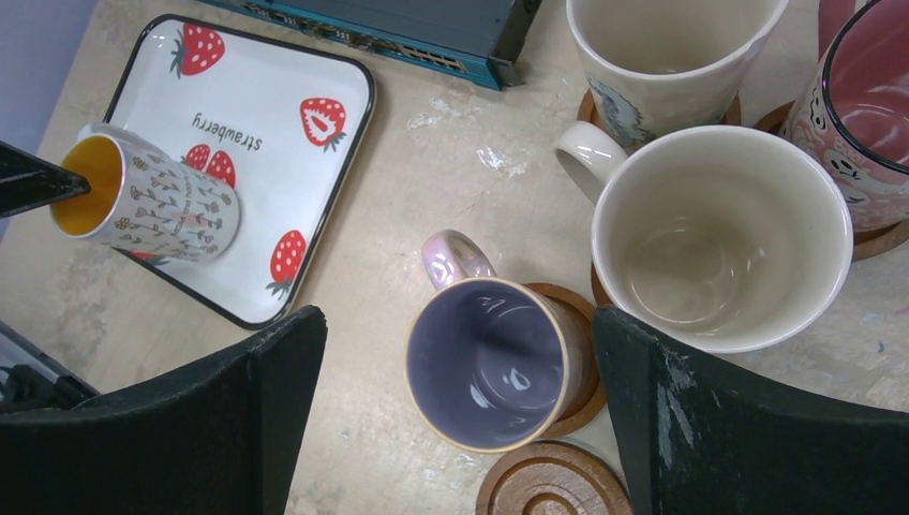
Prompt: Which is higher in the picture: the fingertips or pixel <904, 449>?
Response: the fingertips

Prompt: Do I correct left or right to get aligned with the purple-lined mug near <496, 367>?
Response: right

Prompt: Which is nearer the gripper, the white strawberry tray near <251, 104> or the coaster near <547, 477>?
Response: coaster

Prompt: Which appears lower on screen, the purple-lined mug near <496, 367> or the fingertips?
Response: the purple-lined mug near <496, 367>

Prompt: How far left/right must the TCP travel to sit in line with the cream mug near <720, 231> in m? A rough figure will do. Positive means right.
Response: 0.16

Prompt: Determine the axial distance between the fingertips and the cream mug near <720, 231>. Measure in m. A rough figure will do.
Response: 0.11

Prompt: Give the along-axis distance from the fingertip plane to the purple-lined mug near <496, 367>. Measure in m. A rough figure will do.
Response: 0.07

